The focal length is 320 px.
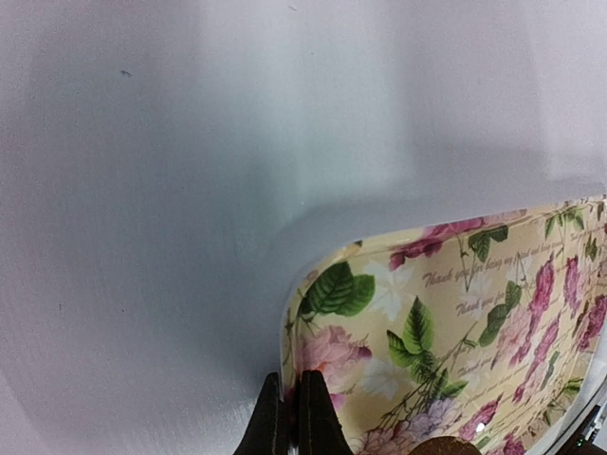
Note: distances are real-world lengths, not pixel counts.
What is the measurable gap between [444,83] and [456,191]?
0.04 m

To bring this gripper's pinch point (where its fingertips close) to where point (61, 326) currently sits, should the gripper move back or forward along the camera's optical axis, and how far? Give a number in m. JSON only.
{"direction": "back", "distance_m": 0.022}

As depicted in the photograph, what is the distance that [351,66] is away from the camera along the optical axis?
0.09m

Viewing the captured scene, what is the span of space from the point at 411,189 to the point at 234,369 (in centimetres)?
8.2

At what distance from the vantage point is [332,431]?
0.06 meters

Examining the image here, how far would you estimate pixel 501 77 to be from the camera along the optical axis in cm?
11.7

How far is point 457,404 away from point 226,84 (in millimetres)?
170

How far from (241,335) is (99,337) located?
0.139ft

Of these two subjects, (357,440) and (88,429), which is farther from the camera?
(357,440)

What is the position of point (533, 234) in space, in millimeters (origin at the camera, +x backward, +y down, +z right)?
(-133, 6, 120)

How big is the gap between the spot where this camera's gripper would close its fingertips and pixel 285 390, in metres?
0.006

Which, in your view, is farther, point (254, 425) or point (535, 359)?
point (535, 359)

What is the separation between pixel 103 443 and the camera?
79 mm

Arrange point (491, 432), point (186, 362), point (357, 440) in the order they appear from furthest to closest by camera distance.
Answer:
point (491, 432) > point (357, 440) > point (186, 362)

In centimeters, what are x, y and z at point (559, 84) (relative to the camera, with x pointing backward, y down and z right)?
(-13.9, -8.4, 16.1)

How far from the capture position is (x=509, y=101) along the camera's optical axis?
121 millimetres

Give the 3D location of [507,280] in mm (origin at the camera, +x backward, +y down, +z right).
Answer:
(-129, 28, 100)

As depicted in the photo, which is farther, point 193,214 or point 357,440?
point 357,440

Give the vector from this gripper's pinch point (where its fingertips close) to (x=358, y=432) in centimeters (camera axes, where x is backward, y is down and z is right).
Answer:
(-1.7, 3.4, 2.5)

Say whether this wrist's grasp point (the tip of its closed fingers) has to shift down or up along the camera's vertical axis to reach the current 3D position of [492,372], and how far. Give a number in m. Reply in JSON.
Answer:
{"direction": "down", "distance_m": 0.028}

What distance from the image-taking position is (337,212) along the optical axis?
96 mm

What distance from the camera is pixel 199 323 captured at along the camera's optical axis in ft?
0.28

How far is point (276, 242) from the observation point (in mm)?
91

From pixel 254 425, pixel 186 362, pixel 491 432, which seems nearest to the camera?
pixel 254 425

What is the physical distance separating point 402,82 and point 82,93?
0.321ft

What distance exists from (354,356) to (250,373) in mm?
35

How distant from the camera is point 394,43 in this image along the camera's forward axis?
9.5 cm
